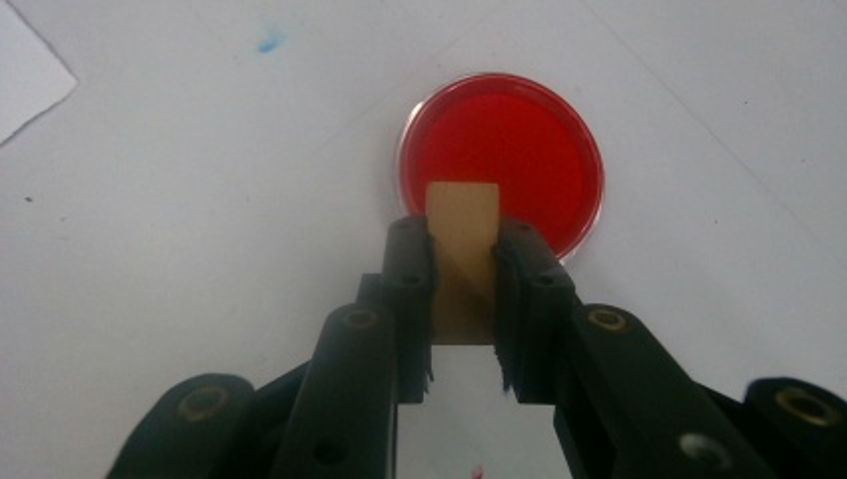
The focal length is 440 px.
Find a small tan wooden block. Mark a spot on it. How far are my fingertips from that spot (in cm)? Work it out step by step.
Where the fingertips would meet: at (457, 264), depth ≈ 11.2 cm
Small tan wooden block: at (462, 204), depth ≈ 10.1 cm
Forward = object depth - fingertip depth = 10.1 - 11.2 = -1.1 cm
Right of the fingertips ≈ 0.0 cm
Down from the fingertips ≈ -1.5 cm
Straight-line distance = √(forward² + right² + down²) = √((-1.1)² + 0.0² + (-1.5)²) = 1.9 cm
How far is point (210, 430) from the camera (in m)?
0.054
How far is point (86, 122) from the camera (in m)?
0.158
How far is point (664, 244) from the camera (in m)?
0.179
